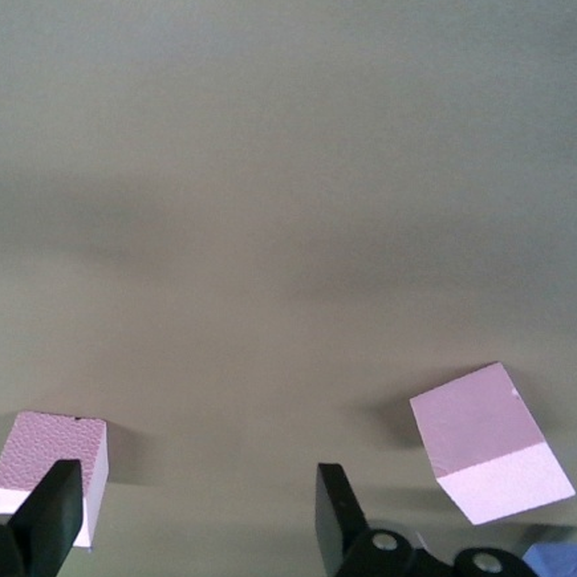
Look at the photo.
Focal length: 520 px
How far should the end effector advance along its axis to be level with the pink cube at (488, 441)?
0.12 metres or so.
does the tool need to go right to center on the pink cube at (488, 441)
yes
